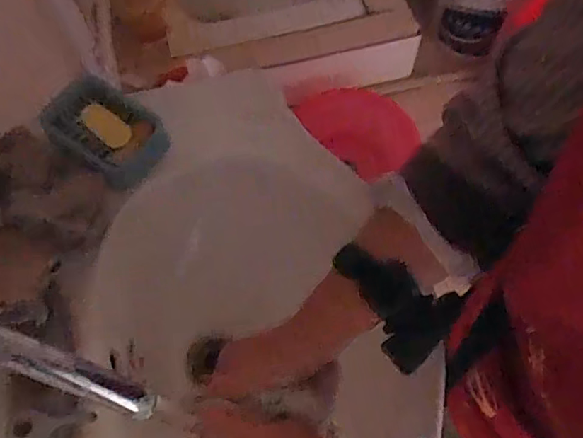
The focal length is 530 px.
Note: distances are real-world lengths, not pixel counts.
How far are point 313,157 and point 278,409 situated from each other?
0.317 metres

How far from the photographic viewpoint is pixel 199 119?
0.594m

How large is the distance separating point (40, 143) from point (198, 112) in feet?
0.553

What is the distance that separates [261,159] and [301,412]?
1.014 feet

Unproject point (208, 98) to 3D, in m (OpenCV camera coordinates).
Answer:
(-0.095, -0.138, 0.604)

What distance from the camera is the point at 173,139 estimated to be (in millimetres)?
581

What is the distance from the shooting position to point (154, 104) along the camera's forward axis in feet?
1.937

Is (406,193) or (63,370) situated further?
(406,193)

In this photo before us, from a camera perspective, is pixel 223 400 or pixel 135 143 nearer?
pixel 223 400

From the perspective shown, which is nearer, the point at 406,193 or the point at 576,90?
the point at 576,90

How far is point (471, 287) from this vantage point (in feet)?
1.366

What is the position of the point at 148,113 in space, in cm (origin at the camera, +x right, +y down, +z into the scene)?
(-15.9, -11.7, 58.8)

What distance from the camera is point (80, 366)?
26.9cm

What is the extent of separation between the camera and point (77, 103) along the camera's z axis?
582 millimetres

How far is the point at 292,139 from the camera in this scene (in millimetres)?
612

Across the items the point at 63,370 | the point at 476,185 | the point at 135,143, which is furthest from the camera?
the point at 135,143

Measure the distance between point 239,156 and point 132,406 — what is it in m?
0.358

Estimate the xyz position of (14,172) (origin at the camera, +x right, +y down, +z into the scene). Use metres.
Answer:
(-0.281, -0.047, 0.540)

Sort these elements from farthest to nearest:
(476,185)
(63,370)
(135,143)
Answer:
(135,143)
(476,185)
(63,370)

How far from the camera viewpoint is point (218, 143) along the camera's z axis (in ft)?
1.944

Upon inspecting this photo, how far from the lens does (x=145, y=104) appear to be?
593 millimetres

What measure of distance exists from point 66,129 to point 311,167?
27.1 cm

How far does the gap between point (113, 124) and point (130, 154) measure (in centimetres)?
4.2
